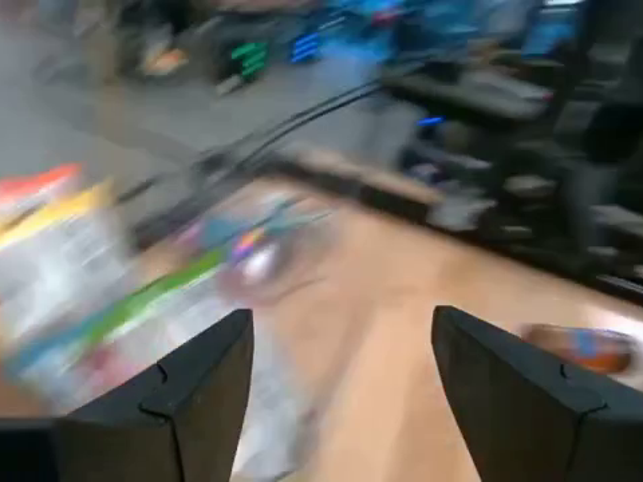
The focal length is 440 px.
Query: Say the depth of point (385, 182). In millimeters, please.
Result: Depth: 757 millimeters.
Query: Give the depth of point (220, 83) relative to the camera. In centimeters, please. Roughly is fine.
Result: Point (220, 83) sits about 441 centimeters away.
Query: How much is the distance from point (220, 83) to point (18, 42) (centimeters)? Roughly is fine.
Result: My estimate is 194 centimeters.
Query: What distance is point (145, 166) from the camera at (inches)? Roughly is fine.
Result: 99 inches.
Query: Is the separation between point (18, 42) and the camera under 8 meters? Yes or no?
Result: yes
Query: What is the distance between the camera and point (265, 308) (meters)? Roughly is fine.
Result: Maybe 0.42 meters.
